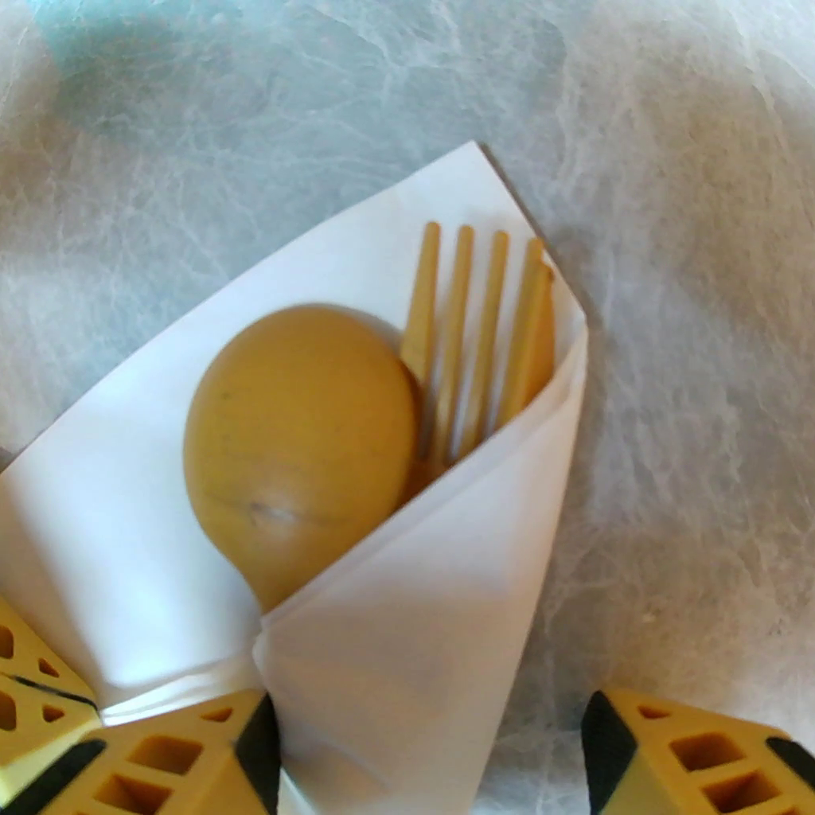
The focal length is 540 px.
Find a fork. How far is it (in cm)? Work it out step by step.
Position in the image: (532, 346)
Edges: (401, 358), (554, 358)
Apparent span = 554 - 401 = 153 px
Actual span ≈ 2.5 cm
Distance from the camera = focal length × actual span / apparent span = 540 × 2.5 / 153 = 8.8 cm
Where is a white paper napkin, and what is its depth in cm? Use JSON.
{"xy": [387, 666], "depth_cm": 7.7}
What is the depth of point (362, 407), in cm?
7.8
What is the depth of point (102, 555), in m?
0.10
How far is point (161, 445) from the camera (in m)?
0.09
